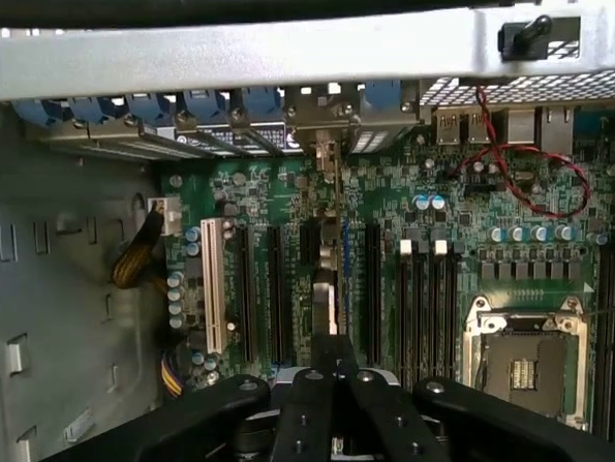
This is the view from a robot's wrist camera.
> For this image, determine the depth of point x=407, y=331. Round it.
About 10 inches
> At what distance from the camera does point x=359, y=99 appear? Round it.
About 6 inches
> camera to point x=183, y=293 distance pls
Round it.
About 11 inches
